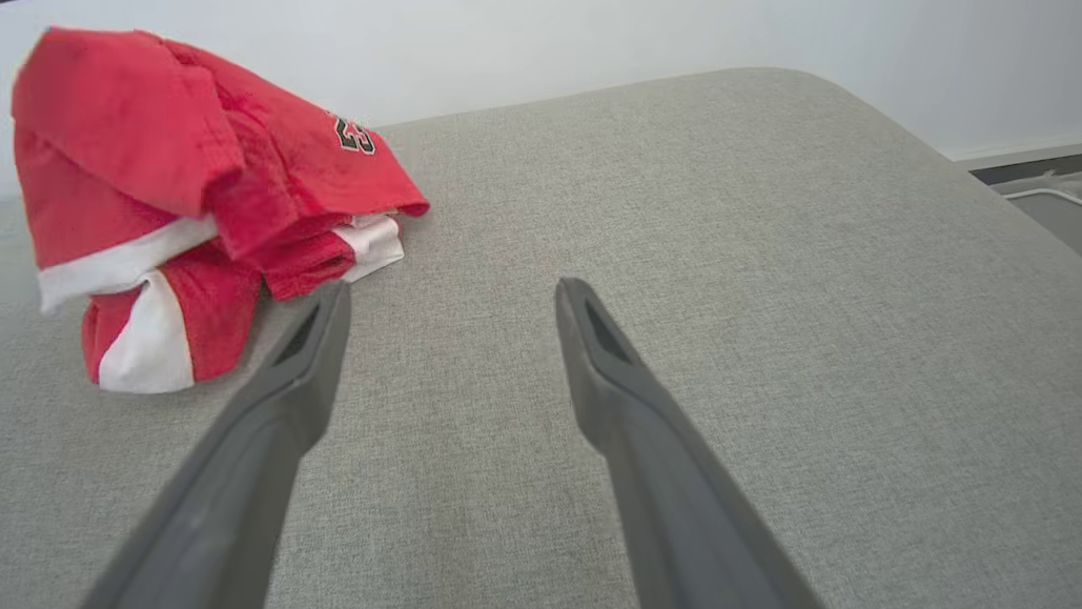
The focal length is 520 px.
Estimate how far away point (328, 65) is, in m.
0.575
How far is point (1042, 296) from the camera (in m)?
0.242
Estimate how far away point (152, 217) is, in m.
0.217
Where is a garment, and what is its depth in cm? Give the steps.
Position in the image: (205, 189)
Edges: (88, 30), (258, 291)
Apparent span = √((258 − 88)² + (291 − 30)²) = 311 px
Actual span ≈ 13.3 cm
Depth = focal length × actual span / apparent span = 520 × 13.3 / 311 = 22.2 cm
